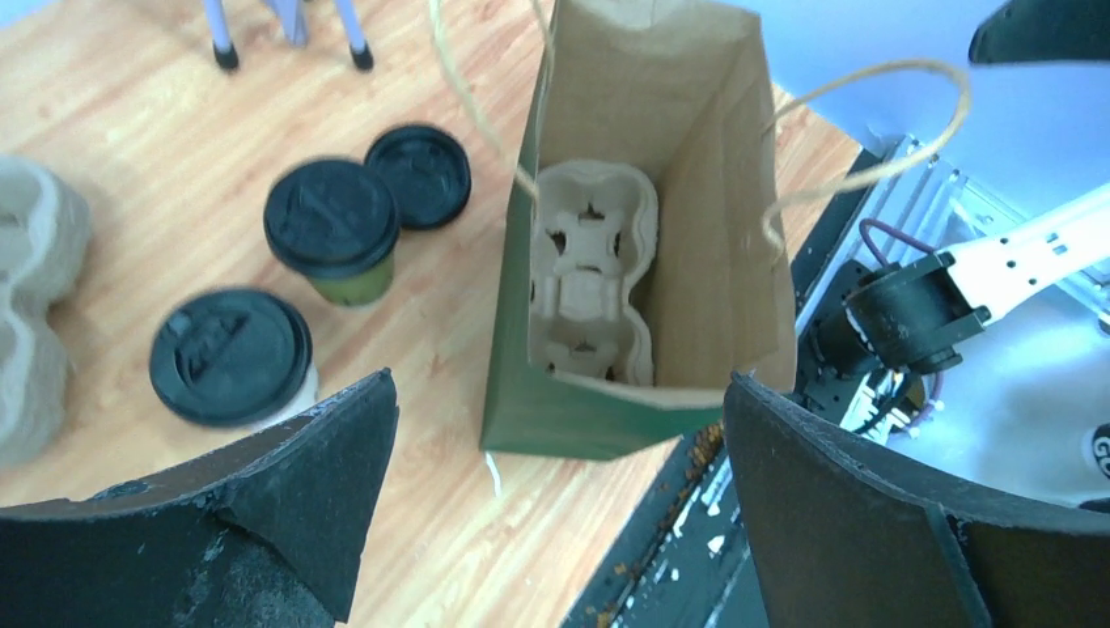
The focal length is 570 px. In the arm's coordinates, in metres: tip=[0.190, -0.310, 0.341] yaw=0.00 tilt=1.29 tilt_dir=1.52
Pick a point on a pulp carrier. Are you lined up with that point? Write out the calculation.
Pulp carrier: pixel (589, 268)
Spot straight below the gripper: (491, 499)
Error right in the picture ≈ 0.064 m
Error up in the picture ≈ 0.172 m
Picture right, in the arm's axes = (cos(yaw), sin(yaw)) = (cos(0.00), sin(0.00)) = (1.000, 0.000)
Picture up, in the arm's axes = (-sin(yaw), cos(yaw)) = (0.000, 1.000)
Move = error right × picture right + error up × picture up = 0.064 × (1.000, 0.000) + 0.172 × (0.000, 1.000) = (0.064, 0.172) m
New position = tip + move = (0.190, -0.310) + (0.064, 0.172) = (0.254, -0.138) m
Distance to move = √(0.064² + 0.172²) = 0.184 m
Lined up (within 0.02 m)? 0.184 ≥ 0.02, so no
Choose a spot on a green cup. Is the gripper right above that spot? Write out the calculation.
Green cup: pixel (333, 225)
Spot straight below the gripper: (491, 499)
Error right in the picture ≈ -0.121 m
Error up in the picture ≈ 0.160 m
Picture right, in the arm's axes = (cos(yaw), sin(yaw)) = (cos(0.00), sin(0.00)) = (1.000, 0.000)
Picture up, in the arm's axes = (-sin(yaw), cos(yaw)) = (0.000, 1.000)
Move = error right × picture right + error up × picture up = -0.121 × (1.000, 0.000) + 0.160 × (0.000, 1.000) = (-0.121, 0.160) m
New position = tip + move = (0.190, -0.310) + (-0.121, 0.160) = (0.069, -0.150) m
Distance to move = √((-0.121)² + 0.160²) = 0.201 m
Lined up (within 0.02 m)? 0.201 ≥ 0.02, so no
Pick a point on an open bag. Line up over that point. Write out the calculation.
Open bag: pixel (694, 195)
Spot straight below the gripper: (491, 499)
Error right in the picture ≈ 0.109 m
Error up in the picture ≈ 0.173 m
Picture right, in the arm's axes = (cos(yaw), sin(yaw)) = (cos(0.00), sin(0.00)) = (1.000, 0.000)
Picture up, in the arm's axes = (-sin(yaw), cos(yaw)) = (0.000, 1.000)
Move = error right × picture right + error up × picture up = 0.109 × (1.000, 0.000) + 0.173 × (0.000, 1.000) = (0.109, 0.173) m
New position = tip + move = (0.190, -0.310) + (0.109, 0.173) = (0.299, -0.137) m
Distance to move = √(0.109² + 0.173²) = 0.204 m
Lined up before the move (within 0.02 m)? 0.204 ≥ 0.02, so no
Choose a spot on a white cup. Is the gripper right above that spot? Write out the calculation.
White cup: pixel (232, 360)
Spot straight below the gripper: (491, 499)
Error right in the picture ≈ -0.165 m
Error up in the picture ≈ 0.064 m
Picture right, in the arm's axes = (cos(yaw), sin(yaw)) = (cos(0.00), sin(0.00)) = (1.000, 0.000)
Picture up, in the arm's axes = (-sin(yaw), cos(yaw)) = (0.000, 1.000)
Move = error right × picture right + error up × picture up = -0.165 × (1.000, 0.000) + 0.064 × (0.000, 1.000) = (-0.165, 0.064) m
New position = tip + move = (0.190, -0.310) + (-0.165, 0.064) = (0.025, -0.246) m
Distance to move = √((-0.165)² + 0.064²) = 0.177 m
Lined up (within 0.02 m)? 0.177 ≥ 0.02, so no
